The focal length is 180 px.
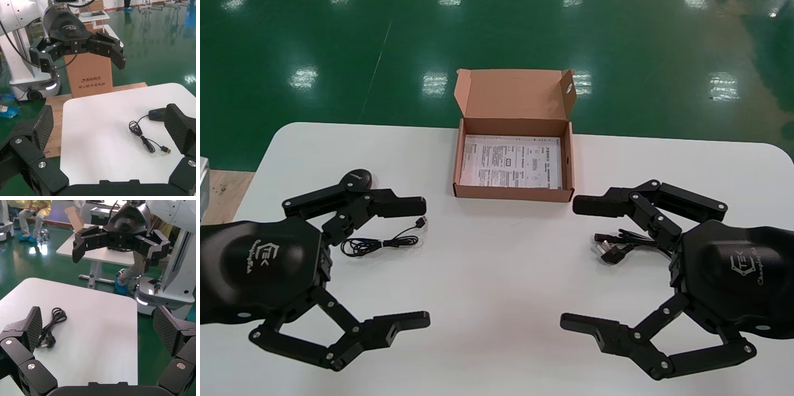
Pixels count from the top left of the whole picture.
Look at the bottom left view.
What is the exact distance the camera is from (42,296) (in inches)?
32.81

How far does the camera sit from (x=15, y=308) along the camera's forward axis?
0.737 m

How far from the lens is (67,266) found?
10.068ft

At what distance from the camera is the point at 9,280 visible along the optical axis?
244.2 centimetres

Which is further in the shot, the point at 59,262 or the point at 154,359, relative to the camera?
the point at 59,262

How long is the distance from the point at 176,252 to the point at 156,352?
1007mm

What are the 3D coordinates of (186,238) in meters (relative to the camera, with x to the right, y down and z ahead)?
(0.806, -0.549, 1.691)

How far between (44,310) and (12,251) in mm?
3147

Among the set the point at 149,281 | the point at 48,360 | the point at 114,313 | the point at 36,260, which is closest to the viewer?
the point at 48,360

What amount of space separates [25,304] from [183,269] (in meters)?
1.610

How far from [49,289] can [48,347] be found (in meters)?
0.383

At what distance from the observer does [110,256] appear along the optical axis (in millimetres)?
1461

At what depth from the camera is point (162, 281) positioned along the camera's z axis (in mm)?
2073

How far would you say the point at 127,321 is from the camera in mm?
763

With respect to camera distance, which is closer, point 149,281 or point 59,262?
point 149,281

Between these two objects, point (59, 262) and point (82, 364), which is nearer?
point (82, 364)

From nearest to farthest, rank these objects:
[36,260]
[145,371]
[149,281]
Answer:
1. [145,371]
2. [149,281]
3. [36,260]

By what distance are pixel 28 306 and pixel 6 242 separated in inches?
143.97

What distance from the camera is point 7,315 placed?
688 mm

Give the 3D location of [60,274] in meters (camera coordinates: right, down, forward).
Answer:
(-0.596, -0.378, 2.784)

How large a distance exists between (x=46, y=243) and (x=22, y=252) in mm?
789

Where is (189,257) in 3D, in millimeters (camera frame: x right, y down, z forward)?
(869, -384, 1759)

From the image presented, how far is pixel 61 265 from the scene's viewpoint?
10.051 feet
